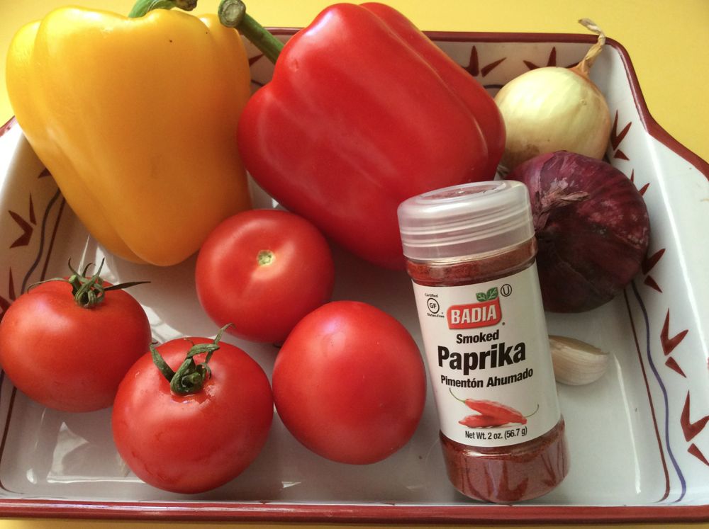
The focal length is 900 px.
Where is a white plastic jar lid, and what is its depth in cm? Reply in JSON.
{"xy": [465, 219], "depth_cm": 29.6}
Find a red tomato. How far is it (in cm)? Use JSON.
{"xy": [350, 383], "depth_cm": 31.2}
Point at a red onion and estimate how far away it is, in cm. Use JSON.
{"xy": [583, 229], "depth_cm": 34.6}
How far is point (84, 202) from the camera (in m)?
0.373
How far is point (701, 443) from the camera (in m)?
0.325
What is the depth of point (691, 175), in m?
0.365
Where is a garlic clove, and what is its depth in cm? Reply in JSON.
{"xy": [576, 360], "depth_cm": 35.1}
